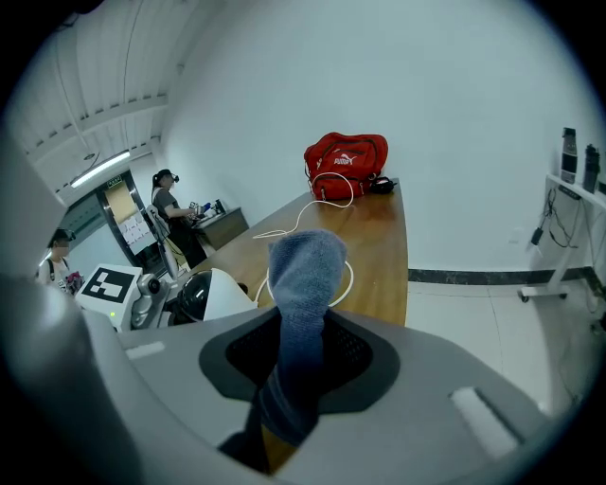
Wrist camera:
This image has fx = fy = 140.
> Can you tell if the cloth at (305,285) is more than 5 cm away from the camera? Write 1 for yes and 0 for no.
1
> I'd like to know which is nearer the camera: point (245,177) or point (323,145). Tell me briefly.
Going with point (323,145).
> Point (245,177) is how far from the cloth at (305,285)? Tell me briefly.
141.2 cm
